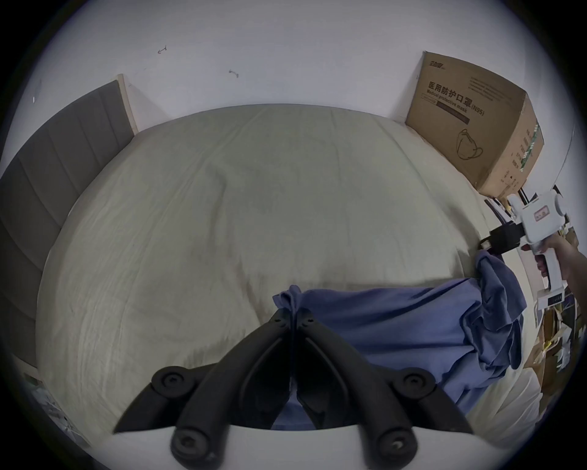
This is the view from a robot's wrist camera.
### In this picture, how far from the camera is the spot at pixel (219,98)?
Approx. 23.4 in

### how far apart the spot at pixel (260,124) and the spot at pixel (363,240)
Approx. 17.9 in

### distance camera the spot at pixel (282,257)
Approx. 7.8 in

